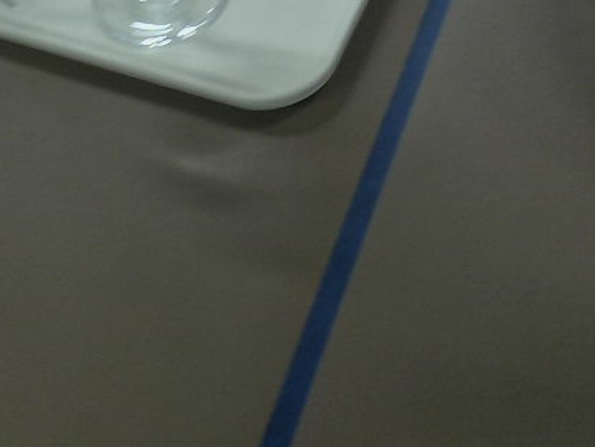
**Question:** Which of the two, the spot at <240, 28> or the spot at <277, 203>, is further from the camera? Format: JSON
**Answer:** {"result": "spot at <240, 28>"}

**Question:** How far away does the spot at <471, 76> sit from the point where this was shot in centimeters? Format: JSON
**Answer:** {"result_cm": 29}

**Question:** Let me know the depth of the spot at <268, 182>. Measure in centimeters. Format: JSON
**Answer:** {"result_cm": 27}

**Question:** the depth at the spot at <130, 290> in centimeters? Format: JSON
**Answer:** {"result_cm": 26}

**Question:** Taking 14 cm as the threshold, is the spot at <259, 310> beyond it from the camera? Format: JSON
**Answer:** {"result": true}

